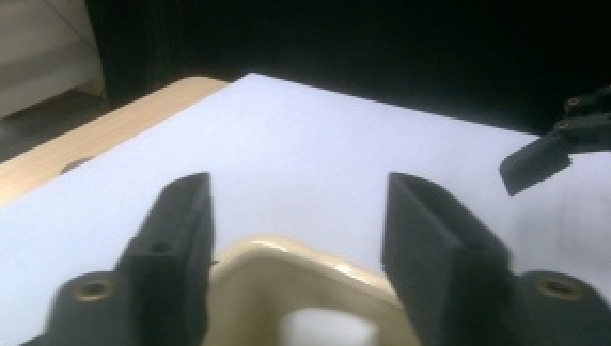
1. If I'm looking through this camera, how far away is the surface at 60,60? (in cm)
156.0 cm
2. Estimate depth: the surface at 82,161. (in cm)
44.0 cm
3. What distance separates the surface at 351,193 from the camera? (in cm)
37.3 cm
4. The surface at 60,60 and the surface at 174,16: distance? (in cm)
54.5 cm
